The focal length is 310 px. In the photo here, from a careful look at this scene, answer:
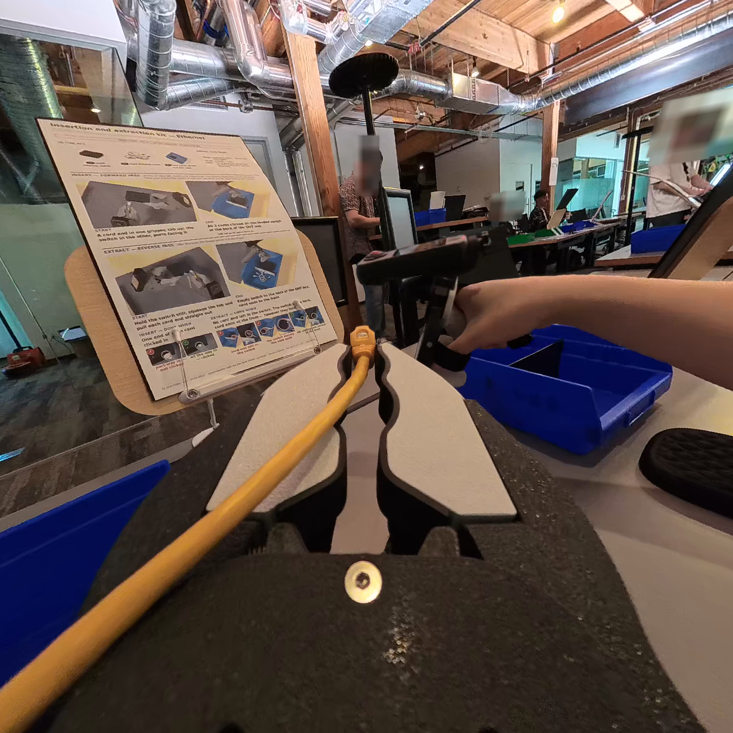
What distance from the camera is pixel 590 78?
450.2 centimetres

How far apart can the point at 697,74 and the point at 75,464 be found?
8008 millimetres

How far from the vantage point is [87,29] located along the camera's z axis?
1.824 m

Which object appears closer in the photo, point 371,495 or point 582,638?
point 582,638

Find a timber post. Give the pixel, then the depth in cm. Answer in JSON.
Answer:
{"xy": [313, 166], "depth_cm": 292.5}

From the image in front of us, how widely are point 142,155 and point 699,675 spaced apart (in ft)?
2.621

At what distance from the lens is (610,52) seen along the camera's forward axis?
4.358 m

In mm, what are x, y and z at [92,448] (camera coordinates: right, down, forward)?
(-1953, 581, 2192)

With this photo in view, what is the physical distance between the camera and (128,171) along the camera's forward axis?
17.42 inches

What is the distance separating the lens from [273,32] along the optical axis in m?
2.758

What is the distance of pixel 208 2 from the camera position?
7.987ft

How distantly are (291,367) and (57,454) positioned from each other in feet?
9.006

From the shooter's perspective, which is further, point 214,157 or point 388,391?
point 214,157

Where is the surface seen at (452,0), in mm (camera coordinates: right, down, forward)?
(1001, -4241, 3560)

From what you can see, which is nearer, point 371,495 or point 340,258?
point 371,495

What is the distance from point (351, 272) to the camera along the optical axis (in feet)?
10.519

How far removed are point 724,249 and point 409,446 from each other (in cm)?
117.9

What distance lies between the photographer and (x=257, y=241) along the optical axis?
1.628 feet
